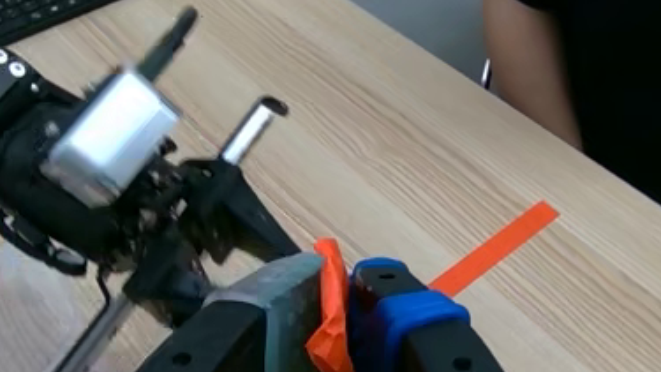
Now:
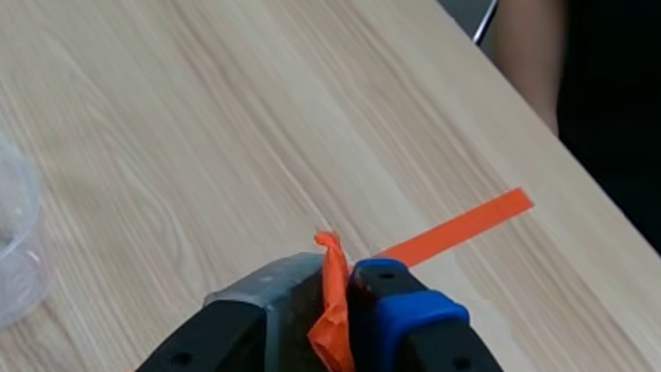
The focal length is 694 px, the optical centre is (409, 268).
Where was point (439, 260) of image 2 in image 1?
[472, 287]
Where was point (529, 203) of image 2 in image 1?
[555, 213]
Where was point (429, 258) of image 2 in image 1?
[462, 289]
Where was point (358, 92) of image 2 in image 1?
[368, 153]
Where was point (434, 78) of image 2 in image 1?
[438, 122]
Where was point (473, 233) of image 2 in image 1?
[504, 256]
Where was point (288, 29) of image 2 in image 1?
[293, 113]
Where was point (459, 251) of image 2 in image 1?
[490, 274]
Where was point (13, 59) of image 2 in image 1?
hidden
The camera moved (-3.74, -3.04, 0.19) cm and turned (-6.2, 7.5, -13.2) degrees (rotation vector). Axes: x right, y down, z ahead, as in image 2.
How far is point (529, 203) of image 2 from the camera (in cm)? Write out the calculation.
Same point in image 1: (555, 213)
Lens distortion: small
Without the rotation = (555, 213) rotated by (6.2, -7.5, 13.2) degrees = (481, 163)
Shift in x = 481 - 529 = -48 px
Pixels from centre = 481 - 409 = 72 px
Depth = (focal length * move right - pixels from centre * move ahead) / shift = (694 * (-3.74) - 72 * 0.19) / (-48) = (-2595.56 - 13.68) / (-48) = -2609.24 / (-48) = 54.4 cm
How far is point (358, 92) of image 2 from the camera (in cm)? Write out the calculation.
Same point in image 1: (368, 153)
Lens distortion: small
Without the rotation = (368, 153) rotated by (6.2, -7.5, 13.2) degrees = (312, 55)
Shift in x = 312 - 358 = -46 px
Pixels from centre = 312 - 409 = -97 px
Depth = (focal length * move right - pixels from centre * move ahead) / shift = (694 * (-3.74) - (-97) * 0.19) / (-46) = (-2595.56 - (-18.43)) / (-46) = -2577.13 / (-46) = 56.0 cm
